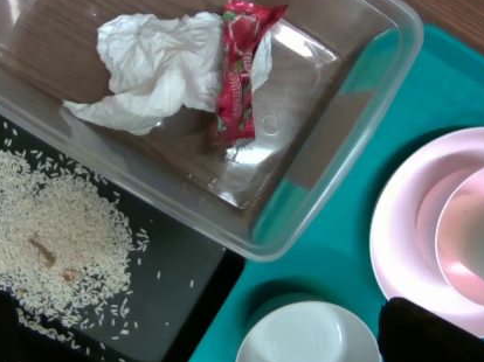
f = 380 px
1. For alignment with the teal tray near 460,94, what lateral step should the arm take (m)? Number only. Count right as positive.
0.228
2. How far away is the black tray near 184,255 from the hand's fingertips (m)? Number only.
0.250
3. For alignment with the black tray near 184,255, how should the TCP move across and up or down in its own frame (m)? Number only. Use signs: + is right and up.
(-0.015, -0.140)
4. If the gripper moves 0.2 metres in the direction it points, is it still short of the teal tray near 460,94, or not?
yes
